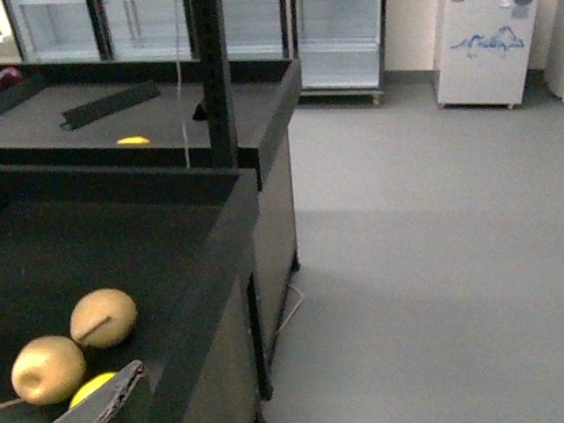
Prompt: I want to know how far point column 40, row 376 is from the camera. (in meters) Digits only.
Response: 0.663

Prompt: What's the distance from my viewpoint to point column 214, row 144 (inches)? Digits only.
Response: 40.8

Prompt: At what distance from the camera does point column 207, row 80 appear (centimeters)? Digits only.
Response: 100.4

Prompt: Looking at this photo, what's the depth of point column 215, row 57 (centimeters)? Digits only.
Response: 99.1

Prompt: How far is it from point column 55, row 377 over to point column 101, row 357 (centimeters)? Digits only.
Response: 7.2

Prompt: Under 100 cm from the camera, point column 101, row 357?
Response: yep

